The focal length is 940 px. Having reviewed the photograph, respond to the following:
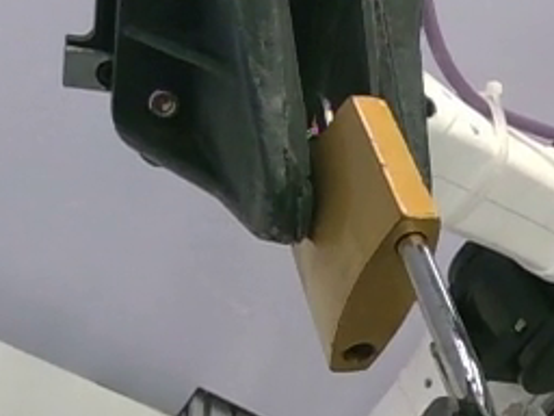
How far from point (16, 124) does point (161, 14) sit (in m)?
0.65

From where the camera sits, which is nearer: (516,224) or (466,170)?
(466,170)

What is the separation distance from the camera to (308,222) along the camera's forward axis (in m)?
0.17

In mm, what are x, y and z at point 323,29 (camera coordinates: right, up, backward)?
(11, 37, -204)

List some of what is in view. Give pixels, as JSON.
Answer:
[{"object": "steel shackle", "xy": [446, 328]}]

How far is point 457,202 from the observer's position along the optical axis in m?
0.44

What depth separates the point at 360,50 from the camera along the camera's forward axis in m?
0.18

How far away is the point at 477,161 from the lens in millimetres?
422

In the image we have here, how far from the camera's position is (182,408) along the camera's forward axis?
973 mm

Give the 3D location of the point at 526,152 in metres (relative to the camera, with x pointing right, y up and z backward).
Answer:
(0.118, 0.028, -0.441)

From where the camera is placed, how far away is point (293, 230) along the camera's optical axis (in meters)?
0.17

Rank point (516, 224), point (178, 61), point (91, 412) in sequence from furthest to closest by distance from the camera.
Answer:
point (91, 412)
point (516, 224)
point (178, 61)

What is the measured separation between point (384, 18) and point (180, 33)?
5.1cm

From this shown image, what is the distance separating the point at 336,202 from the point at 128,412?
77.2 centimetres

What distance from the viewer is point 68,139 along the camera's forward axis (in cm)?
85.8

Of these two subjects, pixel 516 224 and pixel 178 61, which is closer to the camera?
pixel 178 61

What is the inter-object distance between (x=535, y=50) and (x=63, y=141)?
1.390ft

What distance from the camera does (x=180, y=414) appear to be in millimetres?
964
